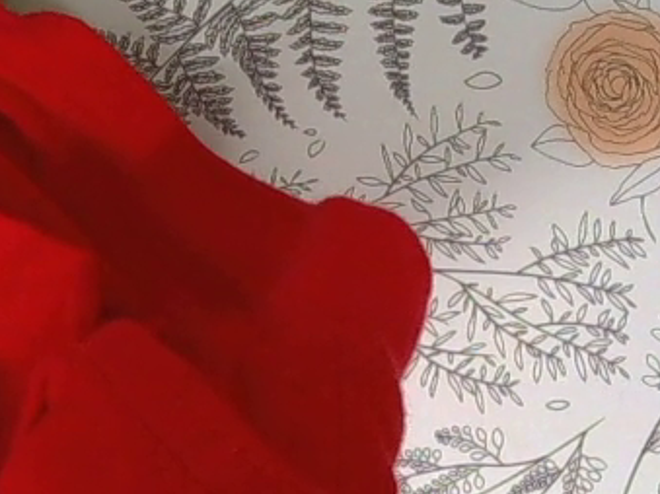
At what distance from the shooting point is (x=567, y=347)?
194 mm

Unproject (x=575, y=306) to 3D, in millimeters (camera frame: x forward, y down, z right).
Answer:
(195, 15, 62)

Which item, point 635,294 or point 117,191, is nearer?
point 117,191

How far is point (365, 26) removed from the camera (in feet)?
0.650

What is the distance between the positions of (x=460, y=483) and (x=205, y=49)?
0.126m

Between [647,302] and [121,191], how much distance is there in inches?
5.22

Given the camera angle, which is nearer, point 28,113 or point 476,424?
point 28,113

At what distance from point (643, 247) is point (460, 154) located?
5.2cm

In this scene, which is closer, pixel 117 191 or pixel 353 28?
pixel 117 191

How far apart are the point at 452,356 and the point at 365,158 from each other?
54mm

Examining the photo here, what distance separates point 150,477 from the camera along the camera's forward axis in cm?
8.4

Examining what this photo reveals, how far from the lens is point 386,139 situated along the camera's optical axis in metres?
0.195

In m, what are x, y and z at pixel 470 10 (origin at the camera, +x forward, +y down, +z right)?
(0.201, -0.061, 0.036)

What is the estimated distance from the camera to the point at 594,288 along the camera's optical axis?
19.6 cm

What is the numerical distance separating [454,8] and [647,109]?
0.184ft

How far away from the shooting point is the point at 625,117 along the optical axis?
20.2 centimetres

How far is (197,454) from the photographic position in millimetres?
85

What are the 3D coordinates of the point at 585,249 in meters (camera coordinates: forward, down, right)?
(0.197, 0.001, 0.064)

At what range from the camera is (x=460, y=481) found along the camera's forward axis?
18.7cm

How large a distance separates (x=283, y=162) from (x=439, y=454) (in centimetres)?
8.2

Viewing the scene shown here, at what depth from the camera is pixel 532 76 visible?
0.201 m
